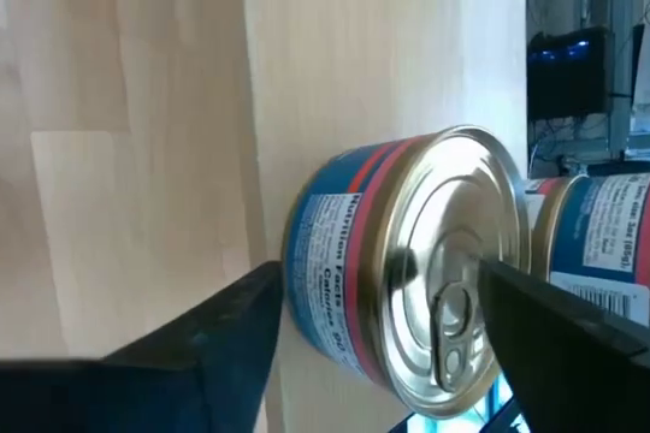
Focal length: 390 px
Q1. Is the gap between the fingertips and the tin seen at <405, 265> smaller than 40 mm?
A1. yes

